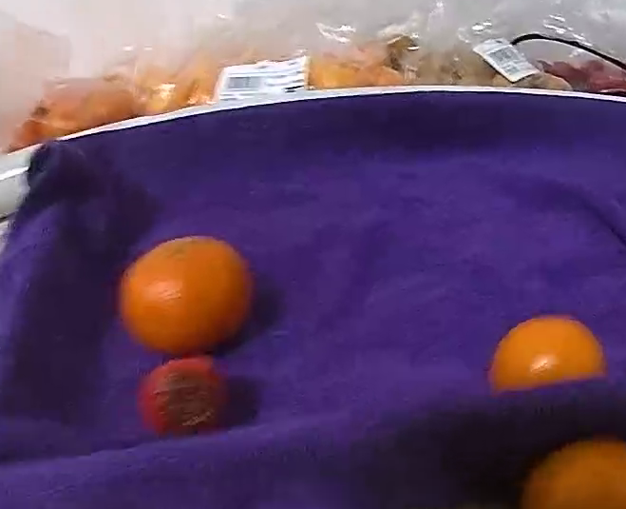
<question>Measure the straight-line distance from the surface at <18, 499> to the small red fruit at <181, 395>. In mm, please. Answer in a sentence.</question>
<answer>The 3D distance between the surface at <18, 499> and the small red fruit at <181, 395> comes to 51 mm.</answer>
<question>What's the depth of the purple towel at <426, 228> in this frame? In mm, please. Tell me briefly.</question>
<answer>The purple towel at <426, 228> sits 238 mm from the camera.</answer>
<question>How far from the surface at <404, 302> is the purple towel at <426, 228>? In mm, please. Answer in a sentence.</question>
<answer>The distance from the purple towel at <426, 228> to the surface at <404, 302> is 50 mm.</answer>
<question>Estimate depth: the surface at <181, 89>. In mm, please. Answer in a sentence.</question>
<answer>The surface at <181, 89> lies at roughly 365 mm from the camera.</answer>
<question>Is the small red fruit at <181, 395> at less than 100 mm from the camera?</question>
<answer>no</answer>
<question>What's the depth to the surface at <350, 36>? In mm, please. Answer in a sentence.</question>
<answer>From the viewpoint of this photo, the surface at <350, 36> is 382 mm away.</answer>
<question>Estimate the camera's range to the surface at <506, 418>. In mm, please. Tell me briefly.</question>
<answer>The depth at the surface at <506, 418> is 118 mm.</answer>
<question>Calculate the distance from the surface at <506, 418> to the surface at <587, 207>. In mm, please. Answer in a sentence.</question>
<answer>The real-world distance between the surface at <506, 418> and the surface at <587, 207> is approximately 167 mm.</answer>
